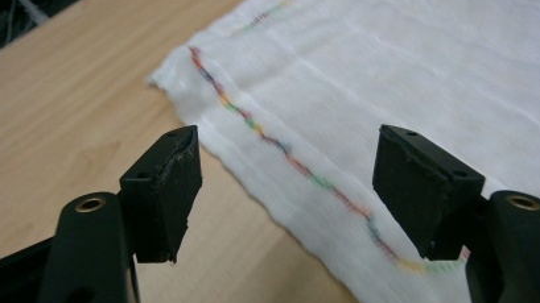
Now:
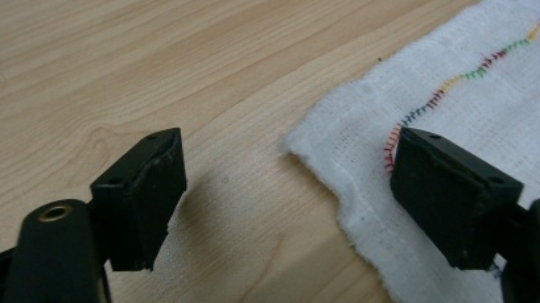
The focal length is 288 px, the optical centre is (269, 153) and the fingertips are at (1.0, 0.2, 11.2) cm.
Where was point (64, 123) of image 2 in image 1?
[59, 154]
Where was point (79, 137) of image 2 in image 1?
[72, 159]
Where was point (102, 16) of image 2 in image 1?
[70, 83]
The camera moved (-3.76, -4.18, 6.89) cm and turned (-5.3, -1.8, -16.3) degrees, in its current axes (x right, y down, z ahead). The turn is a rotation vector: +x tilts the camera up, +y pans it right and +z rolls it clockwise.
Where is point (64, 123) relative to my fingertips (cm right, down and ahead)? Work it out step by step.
In image 1: (59, 154)
Lens distortion: small
Without the rotation = (59, 154) rotated by (5.3, 1.8, 16.3) degrees = (82, 71)
Disparity in y = 71 - 123 = -52 px
Pixels from centre = 71 - 153 = -82 px
Depth = (focal length * move down - pixels from centre * move ahead) / disparity = (288 * (-4.18) - (-82) * 6.89) / (-52) = (-1203.84 - (-564.98)) / (-52) = -638.86 / (-52) = 12.3 cm
Right of the camera = (x - centre x) * depth / focal length = (64 - 269) * 12.3 / 288 = -8.8 cm
Down from the camera = (y - centre y) * depth / focal length = (123 - 153) * 12.3 / 288 = -1.3 cm
From the fingertips = (right, down, depth) - fingertips = (-8.8, -1.3, 12.3) - (1.0, 0.2, 11.2) = (-9.8, -1.5, 1.1) cm
Between the fingers? no
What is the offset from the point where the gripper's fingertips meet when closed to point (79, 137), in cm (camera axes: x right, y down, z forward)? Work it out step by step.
In image 1: (72, 159)
Lens distortion: small
Without the rotation = (72, 159) rotated by (5.3, 1.8, 16.3) degrees = (93, 79)
Disparity in y = 79 - 137 = -58 px
Pixels from centre = 79 - 153 = -74 px
Depth = (focal length * move down - pixels from centre * move ahead) / disparity = (288 * (-4.18) - (-74) * 6.89) / (-58) = (-1203.84 - (-509.86)) / (-58) = -693.98 / (-58) = 12.0 cm
Right of the camera = (x - centre x) * depth / focal length = (79 - 269) * 12.0 / 288 = -7.9 cm
Down from the camera = (y - centre y) * depth / focal length = (137 - 153) * 12.0 / 288 = -0.7 cm
From the fingertips = (right, down, depth) - fingertips = (-7.9, -0.7, 12.0) - (1.0, 0.2, 11.2) = (-8.9, -0.9, 0.8) cm
Between the fingers? no
